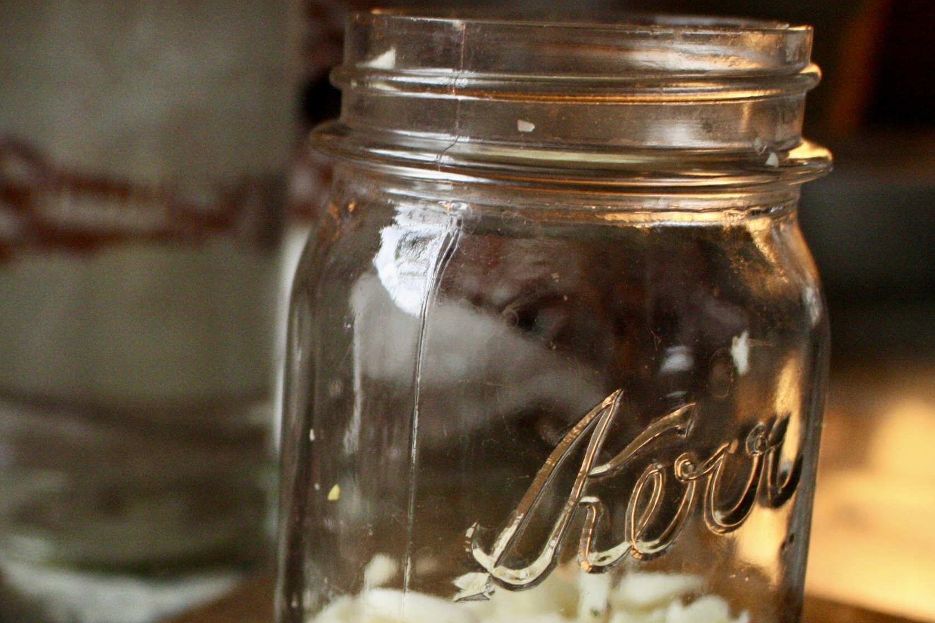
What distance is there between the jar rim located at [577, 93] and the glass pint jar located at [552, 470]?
~5.3 centimeters
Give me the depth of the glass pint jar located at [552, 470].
~32.6 centimeters
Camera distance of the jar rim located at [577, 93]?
~31.4 centimeters
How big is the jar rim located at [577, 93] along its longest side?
~6.6 centimeters
